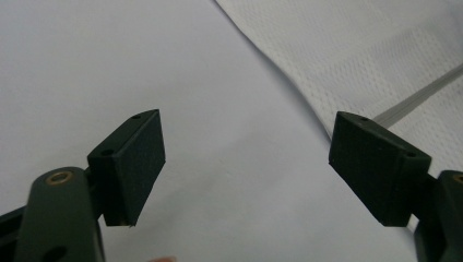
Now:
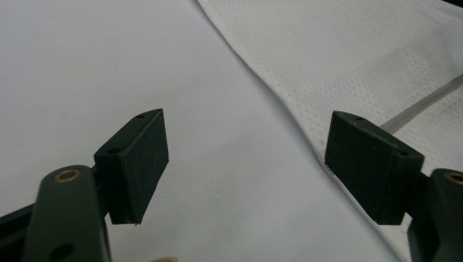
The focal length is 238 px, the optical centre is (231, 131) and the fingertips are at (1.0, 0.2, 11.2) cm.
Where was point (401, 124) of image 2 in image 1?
[414, 105]
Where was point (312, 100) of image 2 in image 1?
[323, 80]
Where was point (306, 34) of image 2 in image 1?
[314, 15]
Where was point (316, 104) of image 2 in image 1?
[326, 84]
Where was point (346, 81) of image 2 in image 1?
[357, 62]
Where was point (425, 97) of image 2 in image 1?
[438, 79]
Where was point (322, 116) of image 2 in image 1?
[334, 95]
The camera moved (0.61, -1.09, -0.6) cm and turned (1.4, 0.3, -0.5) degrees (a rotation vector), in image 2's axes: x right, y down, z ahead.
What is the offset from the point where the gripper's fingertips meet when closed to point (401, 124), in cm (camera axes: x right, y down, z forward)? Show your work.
In image 1: (414, 105)
Lens distortion: small
Corrected for the turn = (414, 105) rotated by (-1.4, -0.3, 0.5) degrees = (412, 113)
Shift in x = 412 - 401 = 11 px
Pixels from centre = 412 - 231 = 181 px
Depth = (focal length * move right - pixels from centre * move ahead) / shift = (238 * 0.61 - 181 * (-0.6)) / 11 = (145.18 - (-108.6)) / 11 = 253.78 / 11 = 23.1 cm
Right of the camera: about 16.7 cm
Down from the camera: about -0.6 cm
From the fingertips = (right, down, depth) - fingertips = (16.7, -0.6, 23.1) - (1.0, 0.2, 11.2) = (15.7, -0.8, 11.9) cm
Between the fingers? no
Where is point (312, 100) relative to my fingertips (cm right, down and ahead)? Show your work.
In image 1: (323, 80)
Lens distortion: small, but the point shifts too little to triangulate reliably
Estimated depth: about 21.8 cm
Right of the camera = (x - centre x) * depth / focal length = (312 - 231) * 21.8 / 238 = 7.4 cm
Down from the camera = (y - centre y) * depth / focal length = (100 - 131) * 21.8 / 238 = -2.8 cm
From the fingertips = (right, down, depth) - fingertips = (7.4, -2.8, 21.8) - (1.0, 0.2, 11.2) = (6.4, -3.0, 10.6) cm
Between the fingers? no
